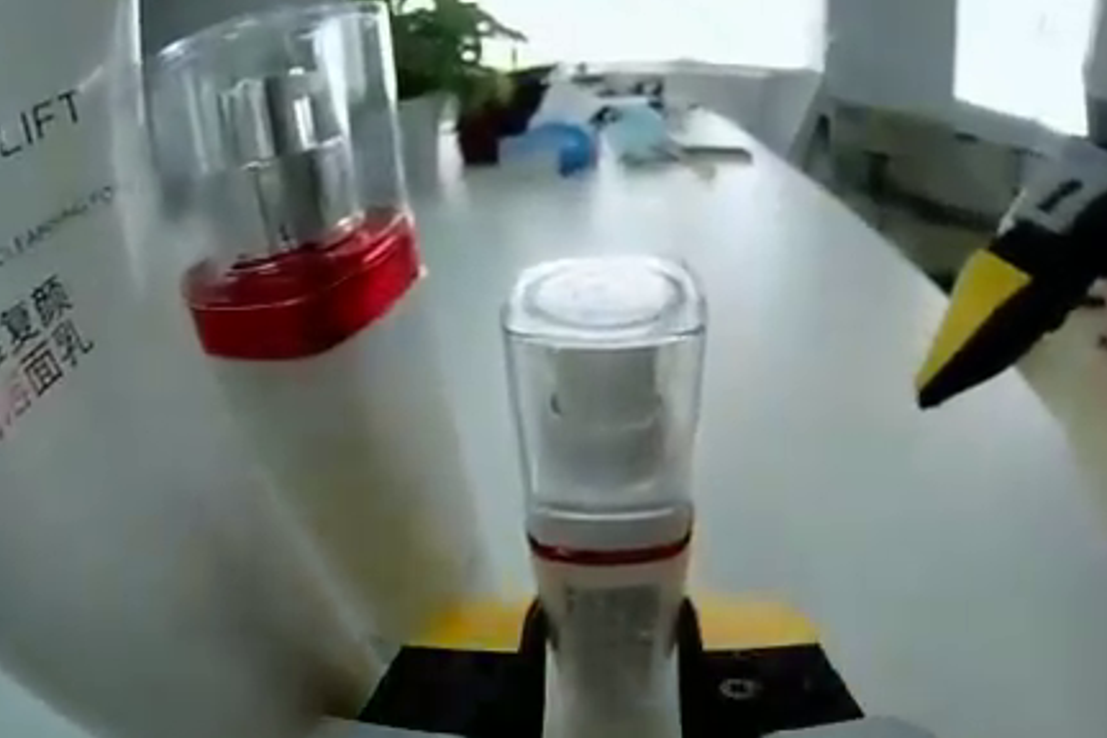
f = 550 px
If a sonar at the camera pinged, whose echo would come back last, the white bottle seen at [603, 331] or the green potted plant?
the green potted plant
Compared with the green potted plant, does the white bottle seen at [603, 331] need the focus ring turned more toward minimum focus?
yes
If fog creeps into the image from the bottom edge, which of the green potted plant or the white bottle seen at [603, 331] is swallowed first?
the white bottle
